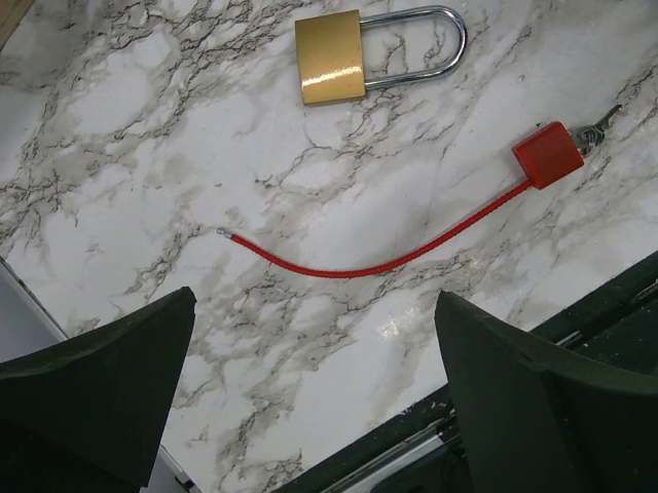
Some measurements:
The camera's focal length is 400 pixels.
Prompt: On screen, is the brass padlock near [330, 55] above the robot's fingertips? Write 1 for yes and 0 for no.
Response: 1

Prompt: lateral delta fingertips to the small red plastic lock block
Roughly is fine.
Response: right: 147 millimeters

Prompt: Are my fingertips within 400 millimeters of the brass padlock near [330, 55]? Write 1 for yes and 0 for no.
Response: 1

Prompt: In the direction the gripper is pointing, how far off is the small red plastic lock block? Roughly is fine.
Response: 132 millimeters

